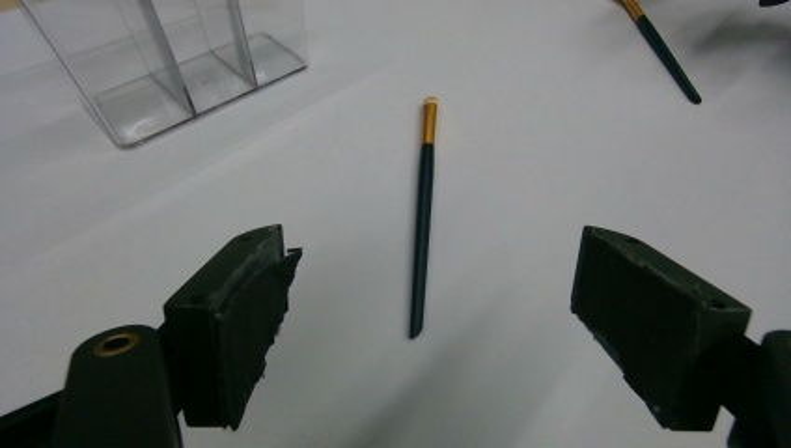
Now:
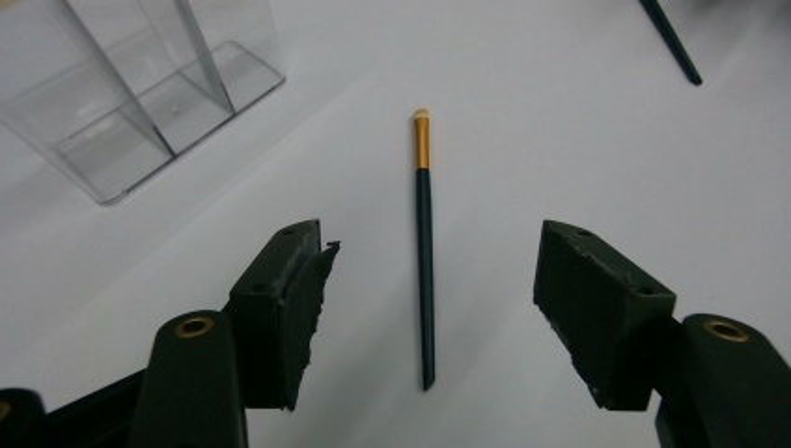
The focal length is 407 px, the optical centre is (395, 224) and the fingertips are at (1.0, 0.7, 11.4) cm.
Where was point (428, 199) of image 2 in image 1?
[430, 170]
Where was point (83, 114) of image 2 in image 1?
[120, 76]
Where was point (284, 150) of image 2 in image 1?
[298, 122]
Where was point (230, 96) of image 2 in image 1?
[256, 73]
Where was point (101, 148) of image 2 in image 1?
[132, 103]
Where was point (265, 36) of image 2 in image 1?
[295, 32]
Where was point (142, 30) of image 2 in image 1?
[188, 18]
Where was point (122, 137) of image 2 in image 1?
[152, 96]
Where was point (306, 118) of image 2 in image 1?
[323, 99]
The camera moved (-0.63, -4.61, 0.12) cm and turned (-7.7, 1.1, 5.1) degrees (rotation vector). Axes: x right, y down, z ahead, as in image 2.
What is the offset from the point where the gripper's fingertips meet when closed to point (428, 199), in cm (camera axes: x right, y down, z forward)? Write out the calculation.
Same point in image 1: (430, 170)
Lens distortion: small
With the camera's turn undone = (430, 170) rotated by (7.7, -1.1, -5.1) degrees = (415, 111)
Disparity in y = 111 - 199 = -88 px
Pixels from centre = 111 - 224 = -113 px
Depth = (focal length * move down - pixels from centre * move ahead) / disparity = (407 * (-4.61) - (-113) * 0.12) / (-88) = (-1876.27 - (-13.56)) / (-88) = -1862.71 / (-88) = 21.2 cm
Right of the camera = (x - centre x) * depth / focal length = (428 - 395) * 21.2 / 407 = 1.7 cm
Down from the camera = (y - centre y) * depth / focal length = (199 - 224) * 21.2 / 407 = -1.3 cm
From the fingertips = (right, down, depth) - fingertips = (1.7, -1.3, 21.2) - (1.0, 0.7, 11.4) = (0.7, -2.0, 9.8) cm
If I closed now, would that point be between the fingertips? no
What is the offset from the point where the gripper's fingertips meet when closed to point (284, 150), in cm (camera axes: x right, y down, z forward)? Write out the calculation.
Same point in image 1: (298, 122)
Lens distortion: small
With the camera's turn undone = (298, 122) rotated by (7.7, -1.1, -5.1) degrees = (274, 71)
Disparity in y = 71 - 150 = -79 px
Pixels from centre = 71 - 224 = -153 px
Depth = (focal length * move down - pixels from centre * move ahead) / disparity = (407 * (-4.61) - (-153) * 0.12) / (-79) = (-1876.27 - (-18.36)) / (-79) = -1857.91 / (-79) = 23.5 cm
Right of the camera = (x - centre x) * depth / focal length = (284 - 395) * 23.5 / 407 = -6.4 cm
Down from the camera = (y - centre y) * depth / focal length = (150 - 224) * 23.5 / 407 = -4.3 cm
From the fingertips = (right, down, depth) - fingertips = (-6.4, -4.3, 23.5) - (1.0, 0.7, 11.4) = (-7.4, -5.0, 12.1) cm
If I closed now, would that point be between the fingertips? no
